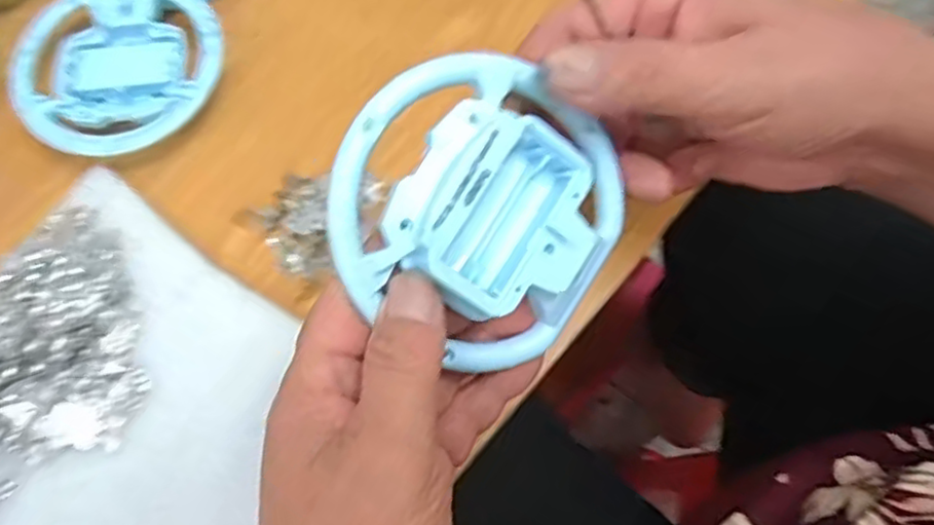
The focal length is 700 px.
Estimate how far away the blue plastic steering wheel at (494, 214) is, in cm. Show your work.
Opposite edges: (475, 52), (475, 373)
True size ≈ 10.5 cm
Apparent size = 373 − 52 = 321 px
Depth = focal length × true size ÷ apparent size = 700 × 10.5 ÷ 321 = 22.9 cm
